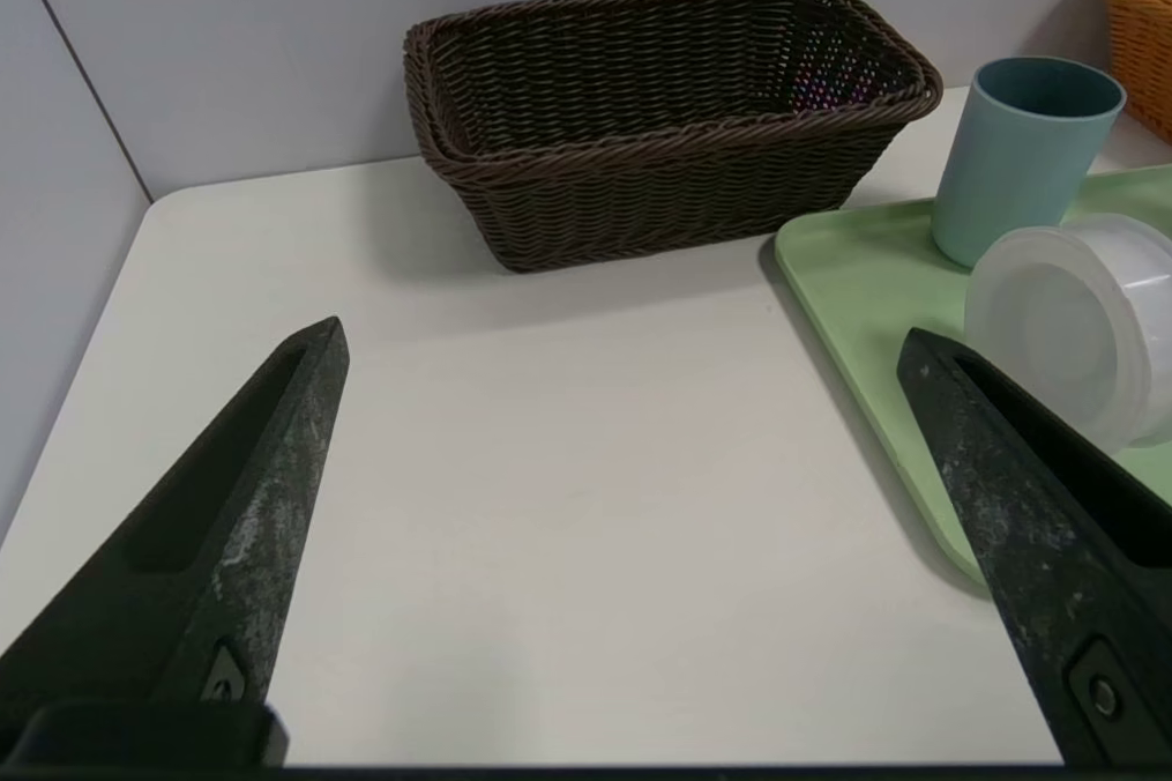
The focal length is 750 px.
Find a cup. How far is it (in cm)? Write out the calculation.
Location: (1021, 153)
Edges: (957, 130), (1077, 192)
Apparent size = √((1077 - 957)² + (192 - 130)²) = 135 px
Actual size ≈ 7.0 cm
Depth = focal length × actual size / apparent size = 750 × 7.0 / 135 = 38.9 cm
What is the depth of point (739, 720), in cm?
27.7
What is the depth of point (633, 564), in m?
0.33
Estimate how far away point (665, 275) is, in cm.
46.4
